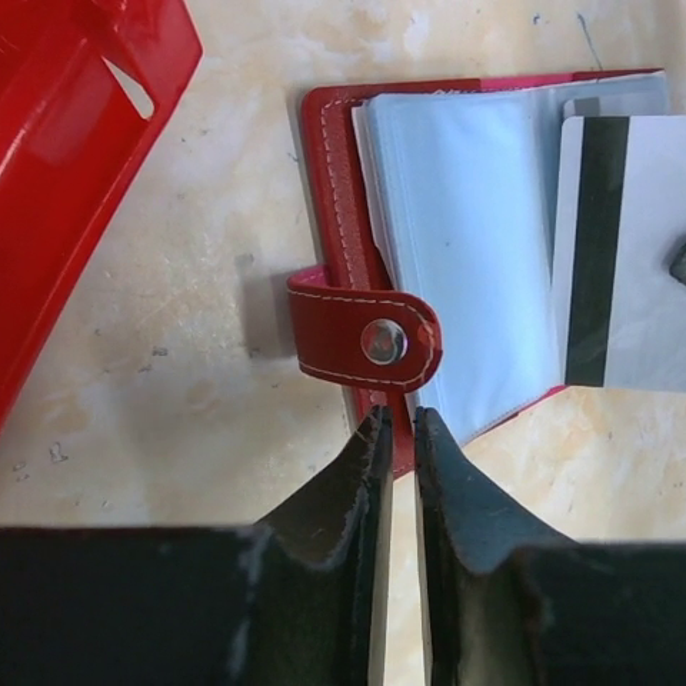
Is the dark red card holder at pixel 345,296 left or right of the robot hand?
left
How far does the TCP still need to travel forward to reach the level of the dark red card holder at pixel 345,296?
approx. 14mm
